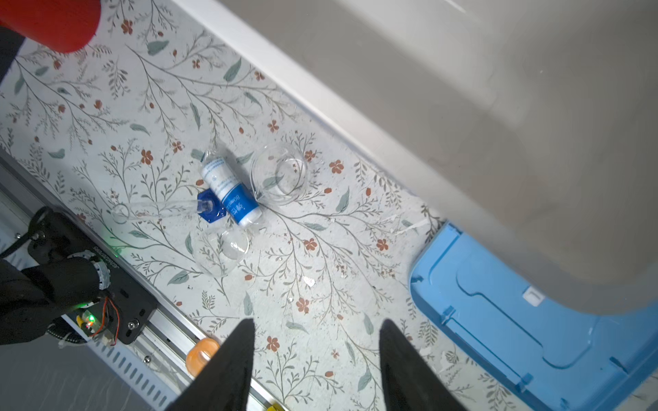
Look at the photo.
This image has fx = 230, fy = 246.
Prompt: Suppose each object is pasted where the other one was. Is the blue lid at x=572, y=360 now to the right or left of the bottle at x=227, y=187?
Response: Left.

Prompt: Viewed from the camera, which direction does the blue lid move if it trades places with the bottle at x=227, y=187: left or right?
Response: Left.

Prompt: If fog creeps into the image from the bottom edge, which of the bottle at x=227, y=187 or the blue lid is swallowed first?
Response: The blue lid.

Prompt: If the gripper ignored the item closer to the image's top edge, which of the bottle at x=227, y=187 or the blue lid would it pick?
Response: The blue lid.

